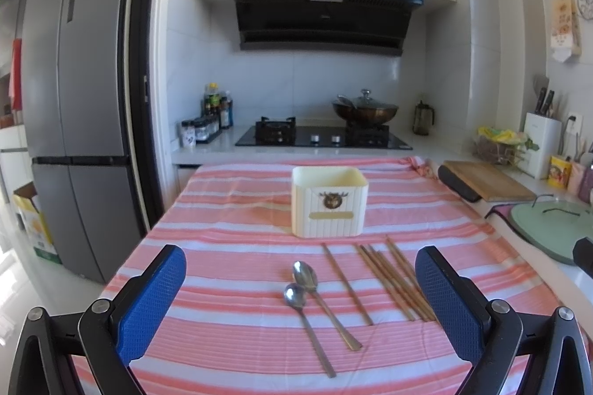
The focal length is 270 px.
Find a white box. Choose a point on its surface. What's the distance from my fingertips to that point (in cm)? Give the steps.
Where the fingertips would meet: pixel (299, 240), depth ≈ 13.1 cm
White box: pixel (330, 197), depth ≈ 55.3 cm
Forward = object depth - fingertip depth = 55.3 - 13.1 = 42.2 cm
Right of the fingertips ≈ 6.2 cm
Down from the fingertips ≈ 2.2 cm
Total distance = √(forward² + right² + down²) = √(42.2² + 6.2² + 2.2²) = 42.7 cm
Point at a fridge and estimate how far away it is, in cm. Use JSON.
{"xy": [75, 115], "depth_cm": 88.9}
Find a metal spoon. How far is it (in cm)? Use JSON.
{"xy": [303, 273], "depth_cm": 45.1}
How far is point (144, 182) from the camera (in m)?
0.967
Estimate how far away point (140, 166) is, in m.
0.944
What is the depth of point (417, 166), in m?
0.974
